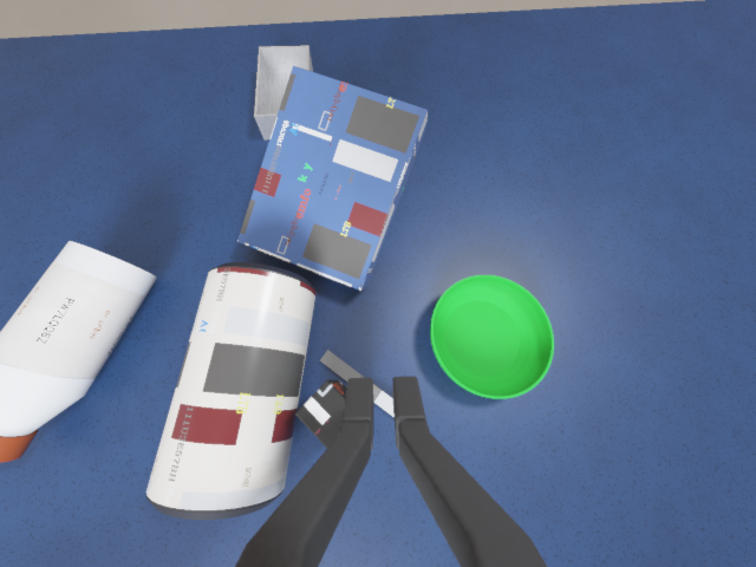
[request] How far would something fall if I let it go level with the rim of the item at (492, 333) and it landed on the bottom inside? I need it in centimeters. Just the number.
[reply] 1.9
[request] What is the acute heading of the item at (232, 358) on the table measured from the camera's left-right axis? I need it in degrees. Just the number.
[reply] 85
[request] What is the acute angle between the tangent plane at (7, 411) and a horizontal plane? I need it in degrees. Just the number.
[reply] 45
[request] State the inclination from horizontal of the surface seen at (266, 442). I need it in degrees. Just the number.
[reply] 51
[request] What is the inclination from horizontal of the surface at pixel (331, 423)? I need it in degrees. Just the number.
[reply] 0
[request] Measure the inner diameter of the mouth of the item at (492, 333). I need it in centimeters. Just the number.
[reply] 8.0
